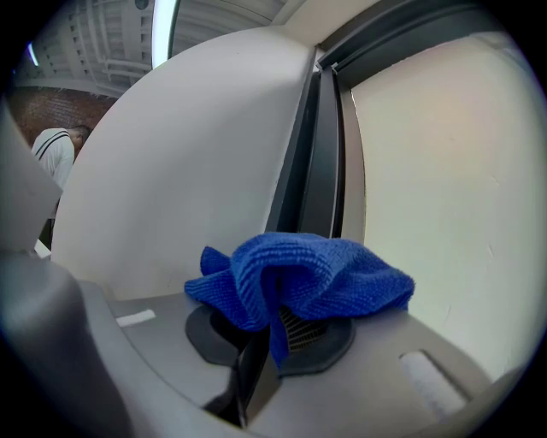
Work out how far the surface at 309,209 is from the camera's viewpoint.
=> 12.5 centimetres
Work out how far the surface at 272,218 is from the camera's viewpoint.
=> 16.7 centimetres
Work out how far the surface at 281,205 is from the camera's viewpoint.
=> 15.5 centimetres
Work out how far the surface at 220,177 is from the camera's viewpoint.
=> 15.3 centimetres
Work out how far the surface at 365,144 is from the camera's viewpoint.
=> 17.4 centimetres
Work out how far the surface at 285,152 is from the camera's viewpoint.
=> 20.2 centimetres
